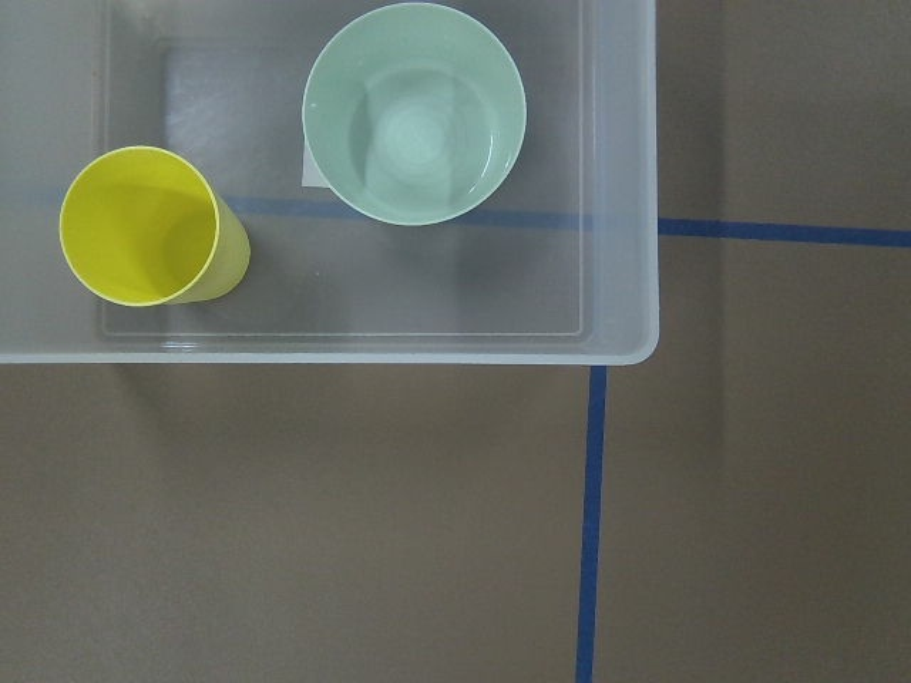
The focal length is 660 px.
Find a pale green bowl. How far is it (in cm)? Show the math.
Location: (416, 93)
Endpoints: (303, 113), (525, 113)
Size in pixels = 525 - 303 = 222 px
True size: about 12.0 cm
Depth = focal length * true size / size in pixels = 660 * 12.0 / 222 = 35.7 cm
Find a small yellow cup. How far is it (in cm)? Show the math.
Location: (150, 238)
Endpoints: (155, 148), (155, 303)
Size in pixels = 303 - 148 = 155 px
True size: about 8.3 cm
Depth = focal length * true size / size in pixels = 660 * 8.3 / 155 = 35.3 cm
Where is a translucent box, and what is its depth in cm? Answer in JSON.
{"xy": [543, 276], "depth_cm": 39.4}
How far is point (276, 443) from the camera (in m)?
0.393
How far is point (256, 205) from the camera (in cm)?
39.7
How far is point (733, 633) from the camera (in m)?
0.389
